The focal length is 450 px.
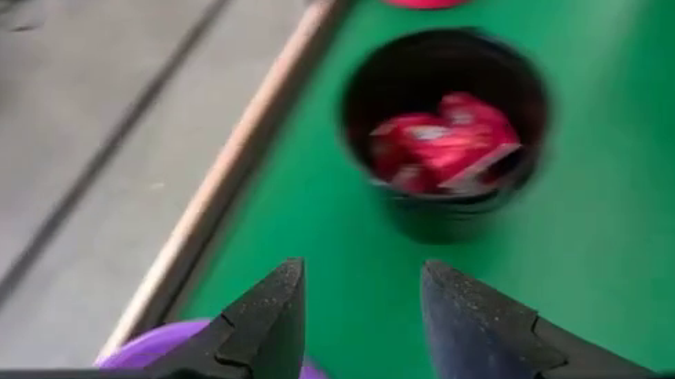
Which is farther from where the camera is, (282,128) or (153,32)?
(153,32)

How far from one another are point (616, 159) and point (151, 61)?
1.88 meters

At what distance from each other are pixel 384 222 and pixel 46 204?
1.62 meters

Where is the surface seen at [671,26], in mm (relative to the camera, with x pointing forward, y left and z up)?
(450, -329, 160)

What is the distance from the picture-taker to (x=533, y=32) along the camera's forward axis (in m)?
0.47

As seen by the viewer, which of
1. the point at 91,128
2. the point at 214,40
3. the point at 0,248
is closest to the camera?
the point at 0,248

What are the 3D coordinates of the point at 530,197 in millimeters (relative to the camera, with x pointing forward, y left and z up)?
(387, -165, -7)

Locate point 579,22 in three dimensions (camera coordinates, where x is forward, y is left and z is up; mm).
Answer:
(471, -250, 173)

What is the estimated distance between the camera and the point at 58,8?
2197 mm

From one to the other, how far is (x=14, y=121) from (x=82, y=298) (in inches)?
38.17

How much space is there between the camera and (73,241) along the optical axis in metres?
1.48

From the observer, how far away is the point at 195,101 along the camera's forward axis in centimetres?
170.1

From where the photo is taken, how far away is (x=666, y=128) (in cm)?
39.7

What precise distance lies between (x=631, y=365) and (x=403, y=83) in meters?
0.33

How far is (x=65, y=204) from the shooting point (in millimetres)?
1570

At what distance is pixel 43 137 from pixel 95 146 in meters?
0.28

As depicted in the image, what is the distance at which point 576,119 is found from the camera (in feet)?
1.36

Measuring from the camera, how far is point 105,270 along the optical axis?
1396 millimetres

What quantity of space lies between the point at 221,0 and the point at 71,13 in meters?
0.81

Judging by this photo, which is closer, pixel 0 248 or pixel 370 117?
pixel 370 117

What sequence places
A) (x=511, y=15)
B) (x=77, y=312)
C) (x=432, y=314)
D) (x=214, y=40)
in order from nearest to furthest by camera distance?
(x=432, y=314) → (x=511, y=15) → (x=77, y=312) → (x=214, y=40)

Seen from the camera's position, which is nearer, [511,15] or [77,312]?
[511,15]

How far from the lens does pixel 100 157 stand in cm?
165.1
